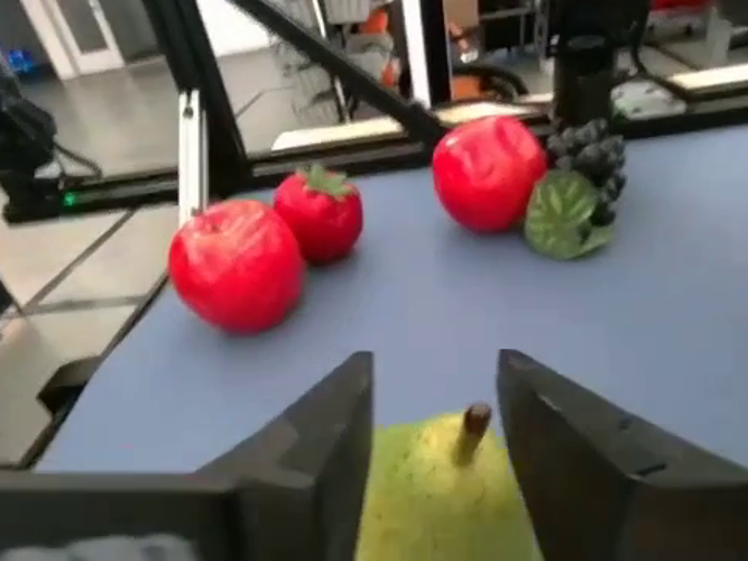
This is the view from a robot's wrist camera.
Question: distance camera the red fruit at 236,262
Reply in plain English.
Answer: The z-distance from the camera to the red fruit at 236,262 is 28.8 centimetres.

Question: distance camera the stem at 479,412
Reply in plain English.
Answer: The z-distance from the camera to the stem at 479,412 is 10.4 centimetres.

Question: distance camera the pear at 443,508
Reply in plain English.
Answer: The z-distance from the camera to the pear at 443,508 is 10.9 centimetres.

